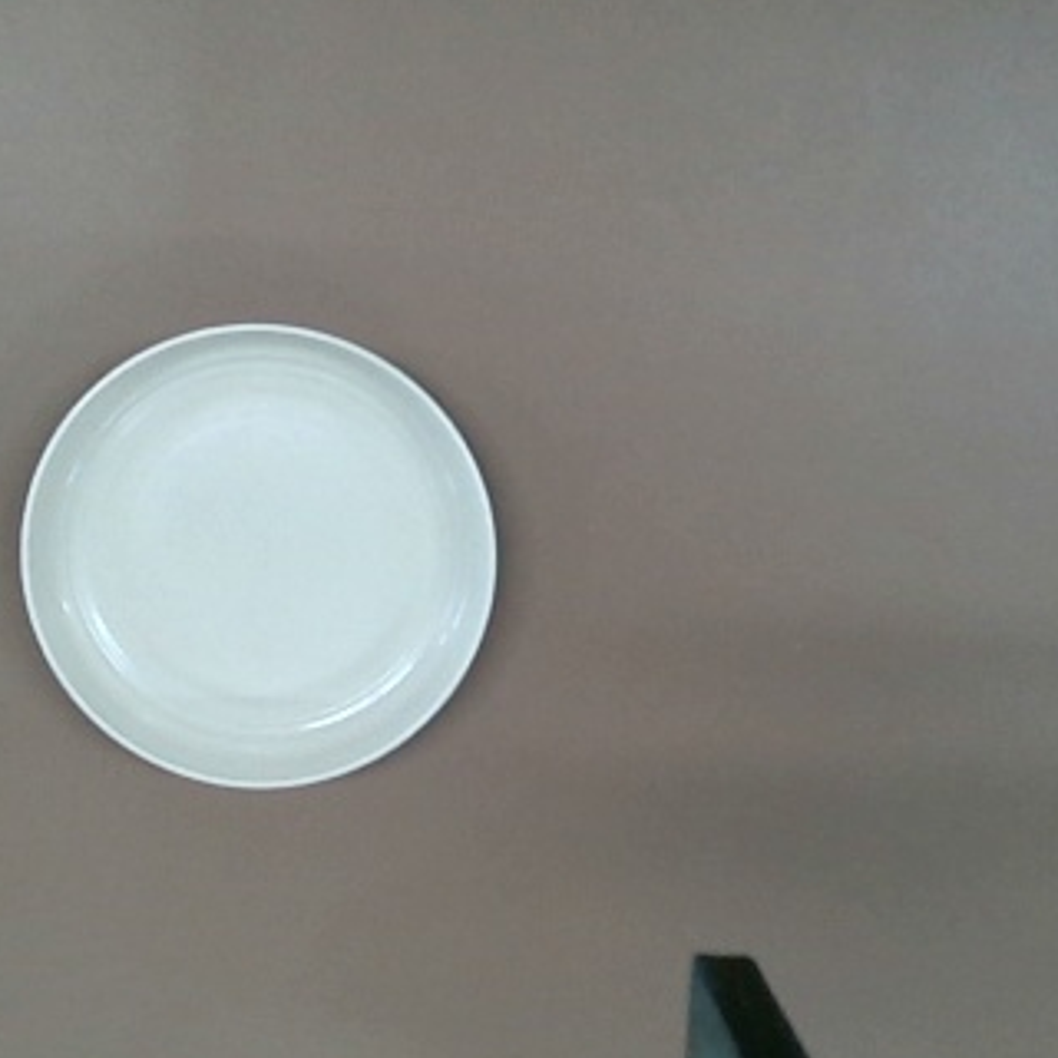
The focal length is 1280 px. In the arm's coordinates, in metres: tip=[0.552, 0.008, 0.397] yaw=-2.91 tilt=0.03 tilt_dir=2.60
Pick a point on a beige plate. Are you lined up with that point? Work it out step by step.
Beige plate: pixel (256, 553)
Going straight down, the gripper lands at: (358, 535)
Gap right in the picture ≈ -0.044 m
Gap up in the picture ≈ -0.008 m
Picture right, in the arm's axes = (cos(yaw), sin(yaw)) = (cos(-2.91), sin(-2.91)) = (-0.973, -0.230)
Picture up, in the arm's axes = (-sin(yaw), cos(yaw)) = (0.230, -0.973)
Move = gap right × picture right + gap up × picture up = -0.044 × (-0.973, -0.230) + (-0.008) × (0.230, -0.973) = (0.041, 0.018) m
Target = tip + move = (0.552, 0.008) + (0.041, 0.018) = (0.593, 0.026) m
Distance to move = √(0.041² + 0.018²) = 0.045 m
Lined up (within 0.02 m)? 0.045 ≥ 0.02, so no
